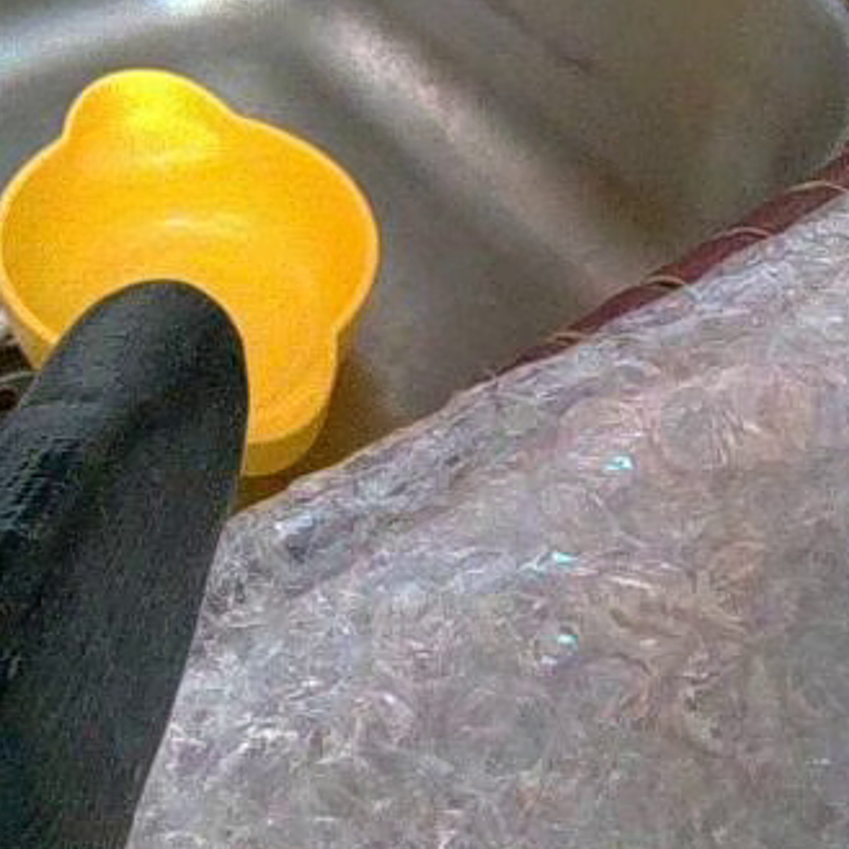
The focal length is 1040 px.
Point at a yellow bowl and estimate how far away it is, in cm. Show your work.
Pixel: (161, 187)
Opposite edges: (18, 173), (346, 342)
Apparent size = sqrt((346 - 18)^2 + (342 - 173)^2) = 369 px
True size: about 10.7 cm
Depth = focal length * true size / apparent size = 1040 * 10.7 / 369 = 30.2 cm
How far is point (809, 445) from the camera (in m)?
0.132
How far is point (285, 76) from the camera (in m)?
0.407
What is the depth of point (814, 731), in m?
0.110
